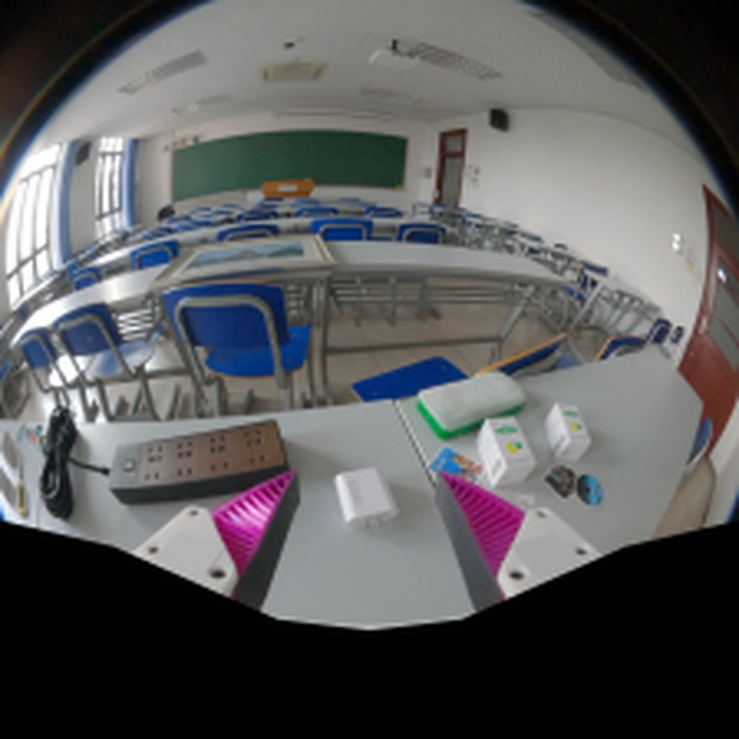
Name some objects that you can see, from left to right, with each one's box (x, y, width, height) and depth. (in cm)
1. brown power strip: [109, 422, 181, 83], 26.2 cm
2. blue chair: [129, 241, 49, 30], 132.3 cm
3. framed picture: [152, 234, 181, 56], 95.7 cm
4. blue chair: [162, 284, 151, 132], 74.3 cm
5. green chalkboard: [172, 129, 234, 72], 546.7 cm
6. blue chair: [218, 224, 62, 17], 138.5 cm
7. blue chair: [310, 218, 63, 23], 161.3 cm
8. white power adapter: [337, 468, 59, 60], 25.5 cm
9. blue chair: [396, 221, 49, 23], 174.2 cm
10. small white box: [478, 416, 60, 69], 28.0 cm
11. small white box: [544, 402, 47, 60], 30.2 cm
12. round sticker: [577, 475, 27, 30], 27.4 cm

